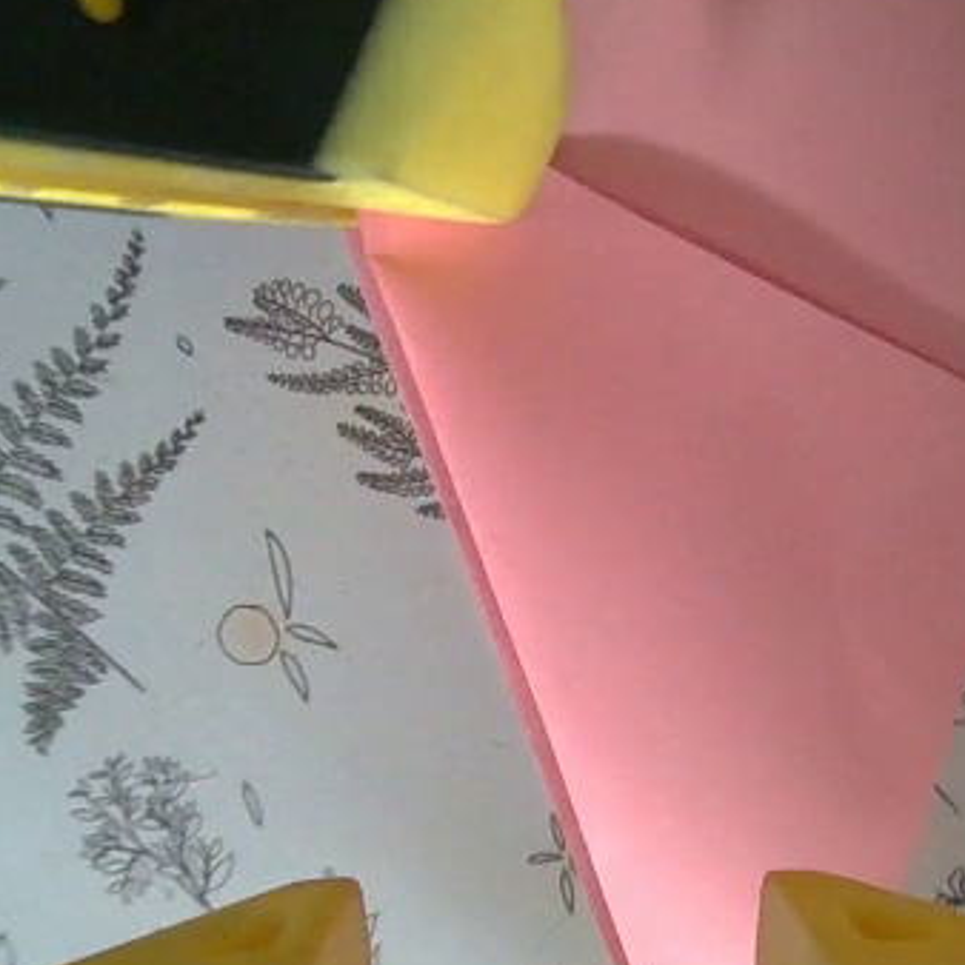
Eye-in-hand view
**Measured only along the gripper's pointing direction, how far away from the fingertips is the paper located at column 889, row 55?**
0.086 meters.

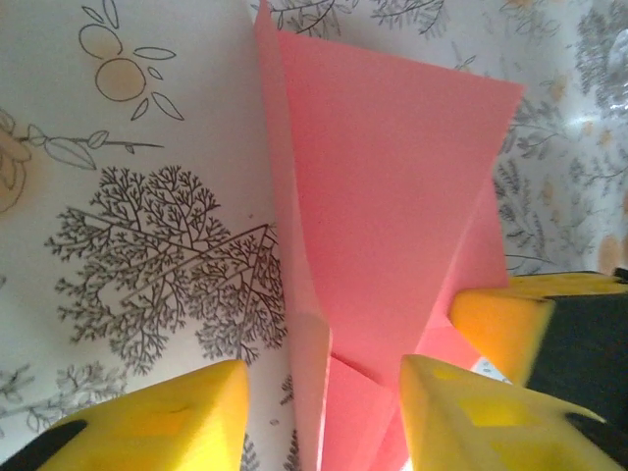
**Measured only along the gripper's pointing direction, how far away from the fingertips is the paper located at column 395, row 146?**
0.041 meters.

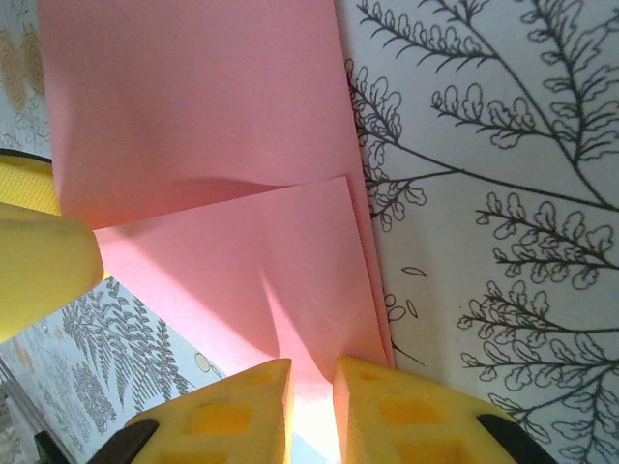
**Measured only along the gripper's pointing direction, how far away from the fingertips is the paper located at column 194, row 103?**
0.036 meters.

